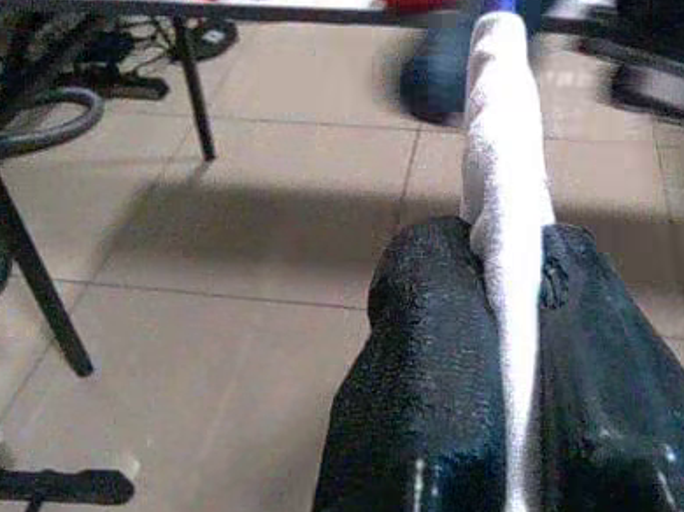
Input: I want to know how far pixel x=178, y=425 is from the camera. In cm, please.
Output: It's about 110.3 centimeters away.
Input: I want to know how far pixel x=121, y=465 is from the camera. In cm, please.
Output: It's about 106.9 centimeters away.
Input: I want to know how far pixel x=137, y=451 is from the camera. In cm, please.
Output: It's about 108.1 centimeters away.
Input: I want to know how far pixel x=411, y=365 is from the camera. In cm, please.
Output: It's about 6.3 centimeters away.
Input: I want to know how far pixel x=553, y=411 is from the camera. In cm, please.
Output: It's about 6.4 centimeters away.
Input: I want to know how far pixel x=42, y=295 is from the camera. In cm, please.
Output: It's about 104.3 centimeters away.
